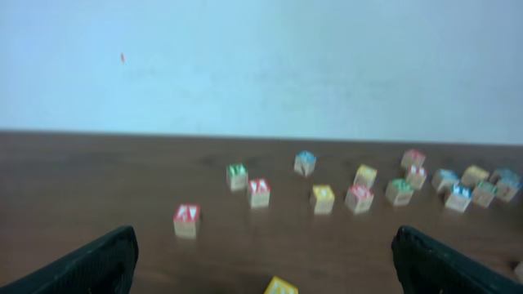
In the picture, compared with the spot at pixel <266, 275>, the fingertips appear higher.
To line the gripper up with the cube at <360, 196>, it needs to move 156 mm right.
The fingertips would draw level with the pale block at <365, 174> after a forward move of 336 mm.
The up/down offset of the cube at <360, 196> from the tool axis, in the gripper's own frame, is 184 mm down.
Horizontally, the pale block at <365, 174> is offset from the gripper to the right.
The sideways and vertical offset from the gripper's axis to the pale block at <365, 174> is 184 mm right and 181 mm down.
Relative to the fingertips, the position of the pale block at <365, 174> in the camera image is higher.
